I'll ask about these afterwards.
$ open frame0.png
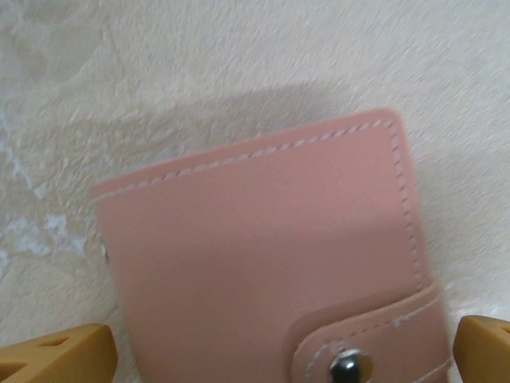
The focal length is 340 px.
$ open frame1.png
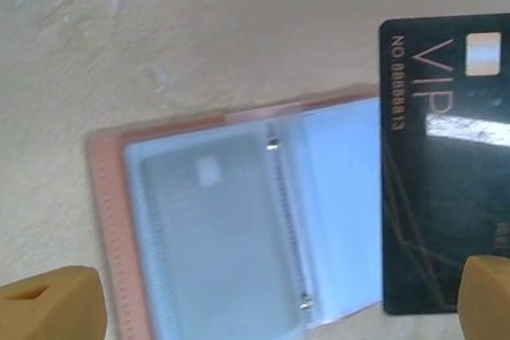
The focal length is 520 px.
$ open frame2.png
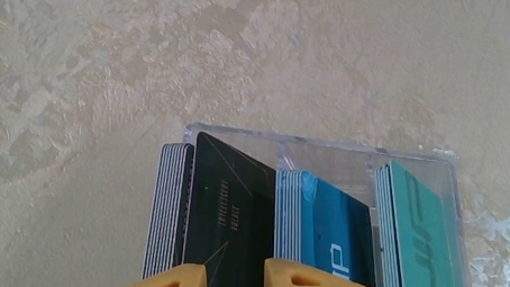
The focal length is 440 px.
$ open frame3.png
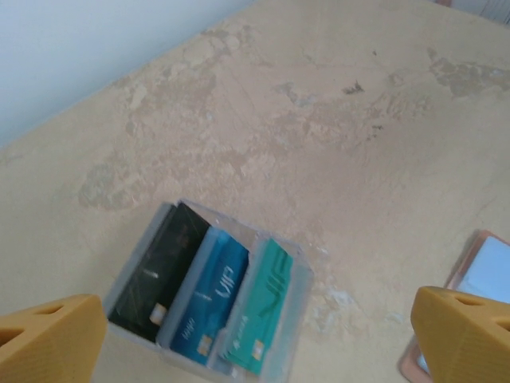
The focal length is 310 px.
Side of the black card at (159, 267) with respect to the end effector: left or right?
Left
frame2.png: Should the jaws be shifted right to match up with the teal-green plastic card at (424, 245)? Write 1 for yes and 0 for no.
1
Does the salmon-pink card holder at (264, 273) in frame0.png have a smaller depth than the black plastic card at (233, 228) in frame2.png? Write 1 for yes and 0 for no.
1
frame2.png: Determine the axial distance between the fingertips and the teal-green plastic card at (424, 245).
2.2 in
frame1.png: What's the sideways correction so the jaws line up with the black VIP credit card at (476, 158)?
2.1 in right
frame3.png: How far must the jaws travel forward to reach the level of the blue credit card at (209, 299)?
3.5 in
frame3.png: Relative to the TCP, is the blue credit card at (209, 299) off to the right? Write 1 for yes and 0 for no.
0
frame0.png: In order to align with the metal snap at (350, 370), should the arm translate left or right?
Right
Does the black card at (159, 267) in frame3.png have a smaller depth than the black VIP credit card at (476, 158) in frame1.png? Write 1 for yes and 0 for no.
0
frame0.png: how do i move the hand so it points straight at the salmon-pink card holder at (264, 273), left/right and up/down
0.1 in left / 1.1 in up
